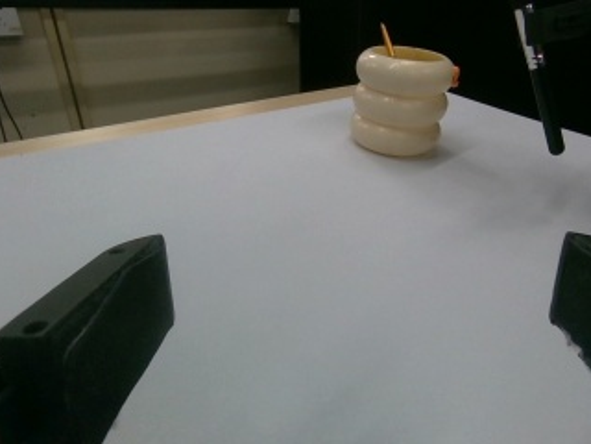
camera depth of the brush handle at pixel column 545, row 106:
11.7 inches
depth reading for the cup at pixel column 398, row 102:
15.5 inches
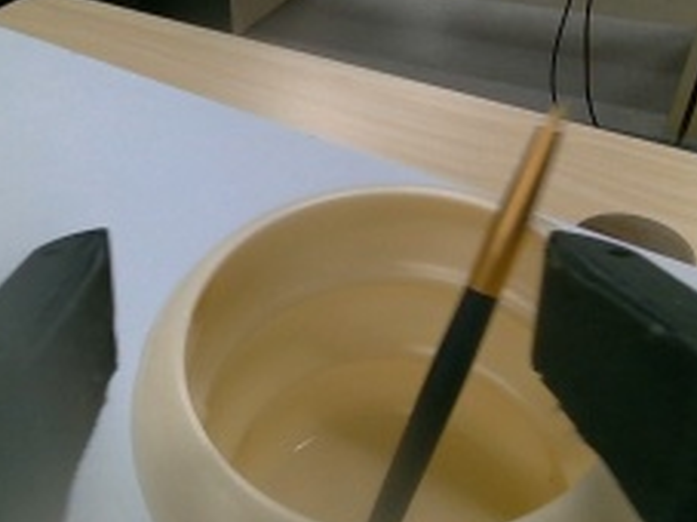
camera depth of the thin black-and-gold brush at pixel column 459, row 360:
5.6 inches
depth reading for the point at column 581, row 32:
55.6 inches
